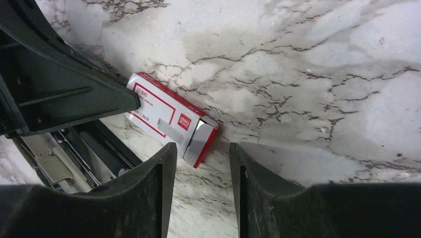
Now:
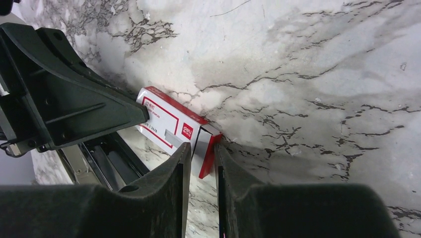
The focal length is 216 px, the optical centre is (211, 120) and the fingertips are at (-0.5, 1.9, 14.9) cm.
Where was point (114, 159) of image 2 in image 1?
[89, 139]
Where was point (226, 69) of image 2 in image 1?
[220, 41]
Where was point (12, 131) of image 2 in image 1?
out of view
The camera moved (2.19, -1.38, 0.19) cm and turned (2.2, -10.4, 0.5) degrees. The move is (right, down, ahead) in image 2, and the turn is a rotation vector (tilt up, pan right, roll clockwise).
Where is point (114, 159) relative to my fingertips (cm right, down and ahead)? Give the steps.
Same point in image 1: (89, 139)
Lens distortion: small
Corrected for the turn = (89, 139) rotated by (-2.2, 10.4, -0.5) degrees = (136, 146)
Parallax in x = 136 - 114 = 22 px
Pixels from centre = 136 - 211 = -75 px
Depth = (focal length × move right - pixels from centre × move ahead) / parallax = (216 × 2.19 - (-75) × 0.19) / 22 = (473.04 - (-14.25)) / 22 = 487.29 / 22 = 22.1 cm
Right of the camera = (x - centre x) × depth / focal length = (114 - 211) × 22.1 / 216 = -9.9 cm
Down from the camera = (y - centre y) × depth / focal length = (159 - 120) × 22.1 / 216 = 4.0 cm
Offset = (right, down, depth) - fingertips = (-9.9, 4.0, 22.1) - (-0.5, 1.9, 14.9) = (-9.4, 2.1, 7.2) cm
Between the fingers? no
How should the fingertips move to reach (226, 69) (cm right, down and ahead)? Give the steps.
Same point in image 1: (220, 41)
Lens distortion: small
Corrected for the turn = (220, 41) rotated by (-2.2, 10.4, -0.5) degrees = (259, 48)
Parallax in x = 259 - 226 = 33 px
Pixels from centre = 259 - 211 = 48 px
Depth = (focal length × move right - pixels from centre × move ahead) / parallax = (216 × 2.19 - 48 × 0.19) / 33 = (473.04 - 9.12) / 33 = 463.92 / 33 = 14.1 cm
Right of the camera = (x - centre x) × depth / focal length = (226 - 211) × 14.1 / 216 = 1.0 cm
Down from the camera = (y - centre y) × depth / focal length = (69 - 120) × 14.1 / 216 = -3.3 cm
Offset = (right, down, depth) - fingertips = (1.0, -3.3, 14.1) - (-0.5, 1.9, 14.9) = (1.5, -5.2, -0.8) cm
Between the fingers? no
